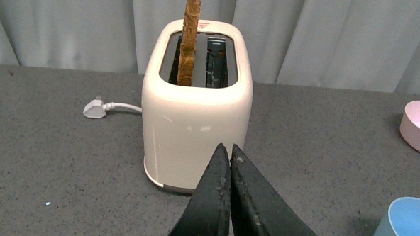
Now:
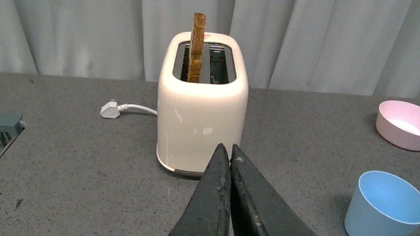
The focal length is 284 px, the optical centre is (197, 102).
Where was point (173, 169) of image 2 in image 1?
[162, 185]
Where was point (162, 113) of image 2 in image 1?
[148, 120]
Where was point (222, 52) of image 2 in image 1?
[222, 44]
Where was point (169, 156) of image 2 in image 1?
[157, 168]
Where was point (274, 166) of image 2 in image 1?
[281, 180]
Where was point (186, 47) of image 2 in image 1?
[180, 38]
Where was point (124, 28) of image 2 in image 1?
[113, 14]
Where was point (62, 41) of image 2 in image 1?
[44, 29]
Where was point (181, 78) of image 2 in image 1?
[169, 80]
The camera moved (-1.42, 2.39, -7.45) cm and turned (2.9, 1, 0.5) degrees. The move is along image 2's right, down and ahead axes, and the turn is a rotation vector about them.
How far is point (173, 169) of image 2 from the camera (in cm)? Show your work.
Match in image 1: (162, 185)
Lens distortion: small
With the camera's turn undone = (162, 185) rotated by (-2.9, -1, -0.5) degrees = (157, 201)
Disparity in y = 201 − 169 = 32 px
Pixels from centre = 201 − 102 = 99 px
Depth = (focal length × move down − pixels from centre × move ahead) / disparity = (284 × 2.39 − 99 × (-7.45)) / 32 = (678.76 − (-737.55)) / 32 = 1416.31 / 32 = 44.3 cm
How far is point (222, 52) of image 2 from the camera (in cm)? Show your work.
Match in image 1: (222, 44)
Lens distortion: small
With the camera's turn undone = (222, 44) rotated by (-2.9, -1, -0.5) degrees = (216, 59)
Disparity in y = 59 − 52 = 7 px, too small to triangulate
Depth ≈ 49.5 cm
